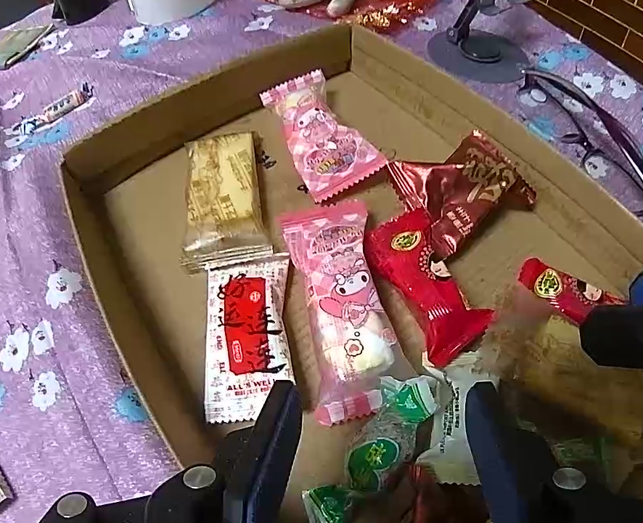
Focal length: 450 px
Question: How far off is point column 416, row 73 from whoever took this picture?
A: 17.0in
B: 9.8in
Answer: B

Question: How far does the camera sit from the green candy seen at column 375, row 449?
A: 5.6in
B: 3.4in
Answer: A

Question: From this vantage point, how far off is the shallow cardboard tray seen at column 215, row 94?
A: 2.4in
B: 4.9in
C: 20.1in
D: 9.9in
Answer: D

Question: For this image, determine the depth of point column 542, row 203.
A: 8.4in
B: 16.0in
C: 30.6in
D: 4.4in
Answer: A

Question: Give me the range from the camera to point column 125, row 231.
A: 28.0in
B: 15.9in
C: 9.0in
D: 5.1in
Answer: C

